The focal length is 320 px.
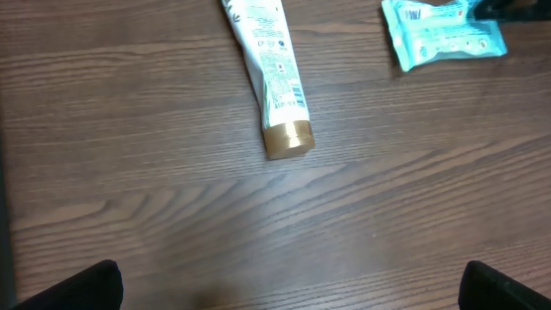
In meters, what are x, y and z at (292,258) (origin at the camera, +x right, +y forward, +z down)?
(0.018, 0.338, 0.110)

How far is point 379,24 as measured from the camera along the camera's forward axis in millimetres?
378

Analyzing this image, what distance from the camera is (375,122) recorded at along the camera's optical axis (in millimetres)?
363

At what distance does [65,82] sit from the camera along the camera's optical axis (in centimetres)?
34.2

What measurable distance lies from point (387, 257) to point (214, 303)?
19.0 cm

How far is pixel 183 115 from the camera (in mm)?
347

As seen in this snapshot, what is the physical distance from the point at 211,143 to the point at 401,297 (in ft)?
0.870

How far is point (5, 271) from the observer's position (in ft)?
1.004

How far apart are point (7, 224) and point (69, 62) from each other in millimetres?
174

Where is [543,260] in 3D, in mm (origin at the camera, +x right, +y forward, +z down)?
(312, 358, 123)

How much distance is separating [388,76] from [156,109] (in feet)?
0.857

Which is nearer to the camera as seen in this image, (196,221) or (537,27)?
(196,221)

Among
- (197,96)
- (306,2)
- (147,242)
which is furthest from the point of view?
(306,2)

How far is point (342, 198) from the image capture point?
350 mm

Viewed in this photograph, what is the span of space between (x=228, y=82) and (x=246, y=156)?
83 millimetres

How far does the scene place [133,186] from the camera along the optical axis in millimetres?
335

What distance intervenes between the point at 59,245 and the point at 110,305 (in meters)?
0.290

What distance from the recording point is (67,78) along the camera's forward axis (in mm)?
343

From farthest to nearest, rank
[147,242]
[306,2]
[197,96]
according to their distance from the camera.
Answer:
[306,2], [197,96], [147,242]

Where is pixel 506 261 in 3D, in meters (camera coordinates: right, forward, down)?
(0.266, 0.355, 0.123)

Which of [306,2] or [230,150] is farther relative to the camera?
[306,2]

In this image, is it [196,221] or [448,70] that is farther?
[448,70]

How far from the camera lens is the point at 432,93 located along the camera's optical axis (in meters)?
0.372
